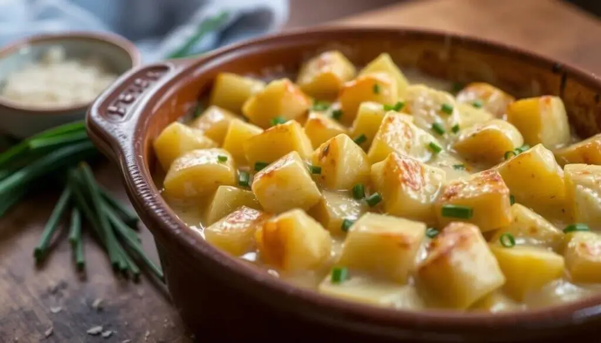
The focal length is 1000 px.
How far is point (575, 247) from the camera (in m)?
0.358
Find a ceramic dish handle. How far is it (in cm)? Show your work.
Position in the image: (127, 106)
Opposite edges: (97, 146), (175, 59)
Size in the image = sqrt((175 - 97)^2 + (146 - 59)^2) = 117 px
Actual size: about 5.0 cm
Depth = focal length * actual size / size in the image = 1000 * 5.0 / 117 = 42.7 cm
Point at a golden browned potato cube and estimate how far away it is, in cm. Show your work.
Position in the image: (373, 292)
Opposite edges: (320, 284), (422, 299)
Size in the image = sqrt((422 - 320)^2 + (299 - 284)^2) = 103 px
Actual size: about 3.5 cm
Depth = focal length * actual size / size in the image = 1000 * 3.5 / 103 = 34.0 cm
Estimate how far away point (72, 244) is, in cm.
45.5
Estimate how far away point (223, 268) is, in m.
0.335
